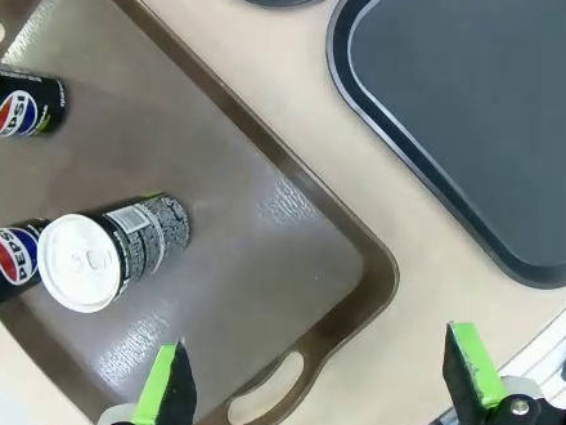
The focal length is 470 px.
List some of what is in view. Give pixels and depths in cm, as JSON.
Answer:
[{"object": "brown tray", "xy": [269, 217], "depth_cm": 33.0}, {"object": "drinks", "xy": [89, 260], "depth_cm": 22.4}]

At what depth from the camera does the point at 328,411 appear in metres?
0.350

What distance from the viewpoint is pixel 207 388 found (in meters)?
0.361

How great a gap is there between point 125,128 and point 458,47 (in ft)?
0.819

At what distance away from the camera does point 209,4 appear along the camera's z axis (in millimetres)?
316

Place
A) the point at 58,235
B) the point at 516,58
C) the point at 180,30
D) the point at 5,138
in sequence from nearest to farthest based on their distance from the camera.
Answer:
the point at 58,235 < the point at 516,58 < the point at 180,30 < the point at 5,138

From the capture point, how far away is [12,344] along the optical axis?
39.1 centimetres

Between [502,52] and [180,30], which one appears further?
[180,30]

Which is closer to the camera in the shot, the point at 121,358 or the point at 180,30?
the point at 180,30

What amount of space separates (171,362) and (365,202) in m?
0.215

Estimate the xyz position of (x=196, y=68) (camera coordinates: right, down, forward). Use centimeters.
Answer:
(-6.2, -10.1, 31.7)

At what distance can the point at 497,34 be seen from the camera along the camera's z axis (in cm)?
28.7

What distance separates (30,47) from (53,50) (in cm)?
2.7

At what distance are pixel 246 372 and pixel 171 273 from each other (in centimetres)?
9.7

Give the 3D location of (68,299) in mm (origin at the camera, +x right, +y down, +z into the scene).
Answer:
(-115, 47, 229)

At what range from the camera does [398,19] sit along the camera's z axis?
29.6 centimetres

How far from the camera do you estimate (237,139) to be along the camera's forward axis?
325 mm

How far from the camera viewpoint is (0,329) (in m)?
0.390
